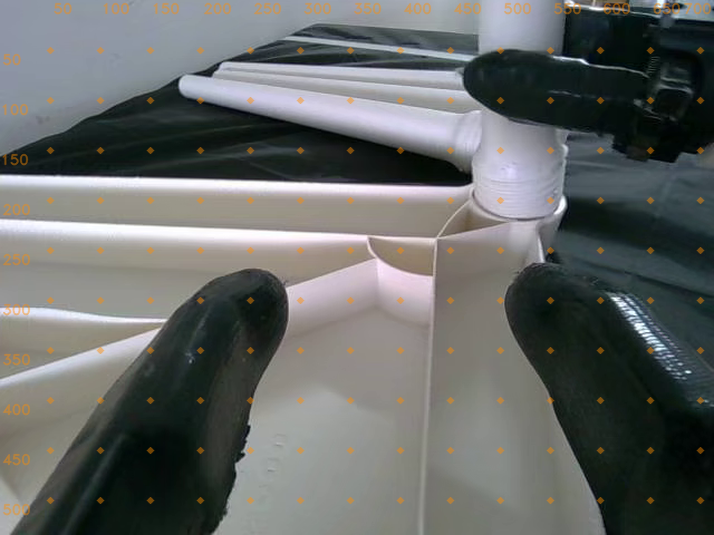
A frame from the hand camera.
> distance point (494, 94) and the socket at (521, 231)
8 cm
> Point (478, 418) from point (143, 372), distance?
14 cm
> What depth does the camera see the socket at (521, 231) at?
24 cm
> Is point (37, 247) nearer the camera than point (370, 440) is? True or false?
false
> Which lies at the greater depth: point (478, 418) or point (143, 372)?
point (478, 418)
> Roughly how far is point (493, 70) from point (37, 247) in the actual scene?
27 cm
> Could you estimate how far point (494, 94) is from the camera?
19 cm
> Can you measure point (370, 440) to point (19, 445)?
14 cm
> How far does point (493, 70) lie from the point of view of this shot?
18 cm
